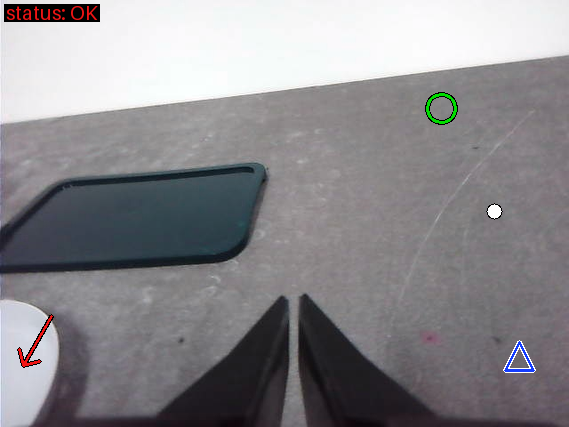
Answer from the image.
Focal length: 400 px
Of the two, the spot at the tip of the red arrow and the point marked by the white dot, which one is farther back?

The point marked by the white dot

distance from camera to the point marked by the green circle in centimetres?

52.9cm

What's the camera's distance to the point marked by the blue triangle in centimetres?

22.4cm

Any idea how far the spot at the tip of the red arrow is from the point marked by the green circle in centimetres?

51.6cm

